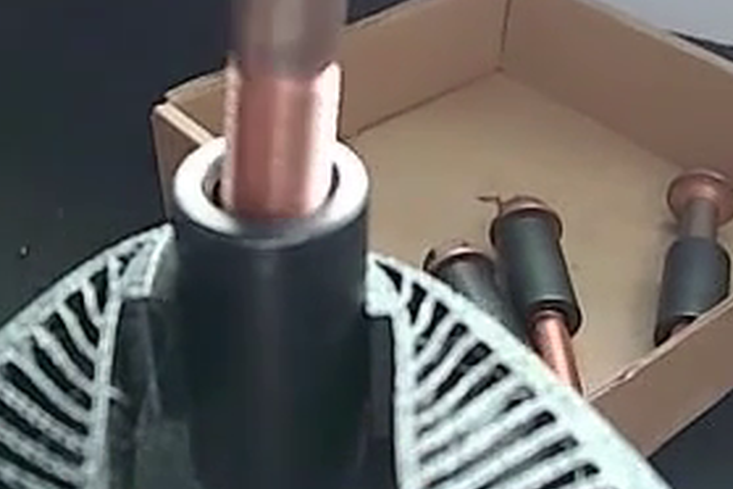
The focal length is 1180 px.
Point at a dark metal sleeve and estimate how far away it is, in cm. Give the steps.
Location: (271, 301)
Edge pixels: (177, 327), (366, 327)
Apparent size = 366 - 177 = 189 px
Physical size: about 1.9 cm
Distance = focal length * physical size / apparent size = 1180 * 1.9 / 189 = 11.9 cm
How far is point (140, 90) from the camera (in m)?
0.438
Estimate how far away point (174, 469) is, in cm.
27.8
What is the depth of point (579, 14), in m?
0.417
